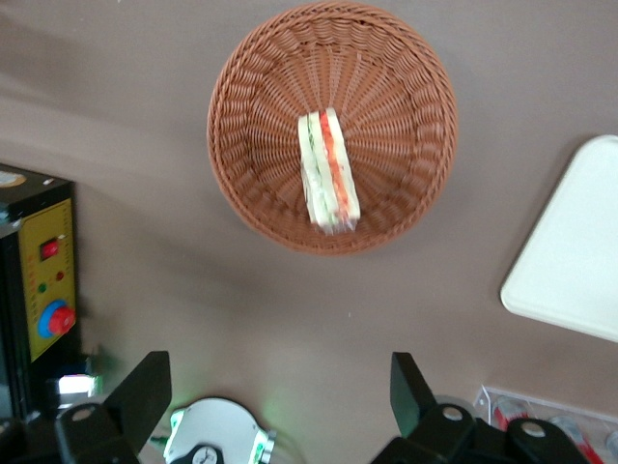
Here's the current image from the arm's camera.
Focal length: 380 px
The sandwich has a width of 2.2 inches.
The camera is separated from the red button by 22.1 inches.
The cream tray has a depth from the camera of 20.5 inches.
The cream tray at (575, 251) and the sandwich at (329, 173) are 14.8 inches apart.
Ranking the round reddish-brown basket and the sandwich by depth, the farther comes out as the round reddish-brown basket.
